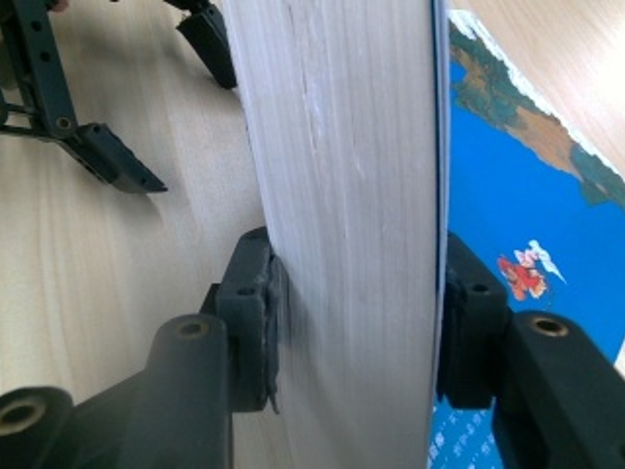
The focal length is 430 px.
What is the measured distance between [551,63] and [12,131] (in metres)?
0.336

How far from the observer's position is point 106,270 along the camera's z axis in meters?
0.184

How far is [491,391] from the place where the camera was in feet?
0.256

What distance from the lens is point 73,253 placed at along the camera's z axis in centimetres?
18.4

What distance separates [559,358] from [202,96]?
0.216 meters

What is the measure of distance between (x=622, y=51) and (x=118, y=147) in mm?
381

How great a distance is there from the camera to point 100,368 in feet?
0.555

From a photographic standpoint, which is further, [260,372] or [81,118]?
[81,118]

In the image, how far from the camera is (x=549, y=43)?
318 mm

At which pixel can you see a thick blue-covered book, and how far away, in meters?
[354,147], 0.075 meters

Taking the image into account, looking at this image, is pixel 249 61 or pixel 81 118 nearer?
pixel 249 61

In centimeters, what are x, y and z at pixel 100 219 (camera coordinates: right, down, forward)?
(-9.7, -0.7, 19.2)

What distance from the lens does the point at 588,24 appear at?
340 millimetres

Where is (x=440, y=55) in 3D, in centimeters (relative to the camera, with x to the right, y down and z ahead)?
(2.0, -2.8, 6.7)

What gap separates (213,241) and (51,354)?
8.0 cm

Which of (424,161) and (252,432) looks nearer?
(424,161)

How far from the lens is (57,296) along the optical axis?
17.6 cm

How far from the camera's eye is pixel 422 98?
6.8cm
